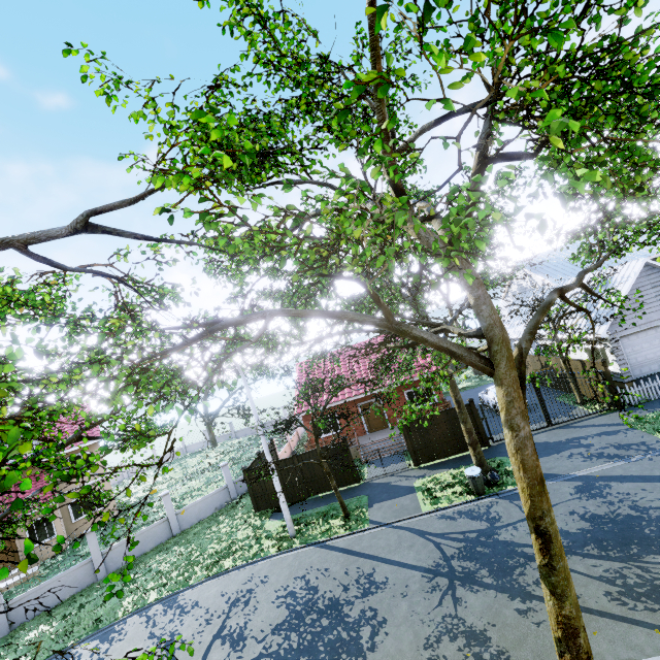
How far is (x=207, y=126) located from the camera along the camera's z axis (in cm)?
557

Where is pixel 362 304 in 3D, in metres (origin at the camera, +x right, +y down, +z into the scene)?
(1.35, -1.05, 13.70)

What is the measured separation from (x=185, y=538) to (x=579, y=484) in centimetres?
1915

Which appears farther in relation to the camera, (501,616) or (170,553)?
(170,553)

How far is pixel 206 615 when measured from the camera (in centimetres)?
1169

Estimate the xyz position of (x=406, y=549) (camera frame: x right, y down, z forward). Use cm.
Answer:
(272, 776, 1169)

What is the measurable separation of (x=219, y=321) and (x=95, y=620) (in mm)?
15625

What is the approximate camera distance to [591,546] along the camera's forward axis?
9.30m

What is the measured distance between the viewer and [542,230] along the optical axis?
2.74 meters

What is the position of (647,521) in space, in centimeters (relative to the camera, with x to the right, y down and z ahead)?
(914, 551, 951)

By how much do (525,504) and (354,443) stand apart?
1671cm

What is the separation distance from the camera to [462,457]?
671 inches

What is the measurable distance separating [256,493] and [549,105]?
1981 centimetres

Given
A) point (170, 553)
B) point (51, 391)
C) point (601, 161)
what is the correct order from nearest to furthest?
1. point (601, 161)
2. point (51, 391)
3. point (170, 553)

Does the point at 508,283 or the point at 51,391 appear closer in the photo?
the point at 51,391

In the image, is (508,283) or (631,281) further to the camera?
(508,283)

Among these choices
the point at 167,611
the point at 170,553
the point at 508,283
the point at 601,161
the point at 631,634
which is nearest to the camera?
the point at 601,161

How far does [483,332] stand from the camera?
20.0ft

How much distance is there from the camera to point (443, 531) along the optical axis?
11969 mm

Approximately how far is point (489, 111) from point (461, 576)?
11755 millimetres

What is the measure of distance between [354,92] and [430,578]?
1235cm

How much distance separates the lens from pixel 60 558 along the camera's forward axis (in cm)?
2075

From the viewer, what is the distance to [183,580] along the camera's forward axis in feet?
47.1
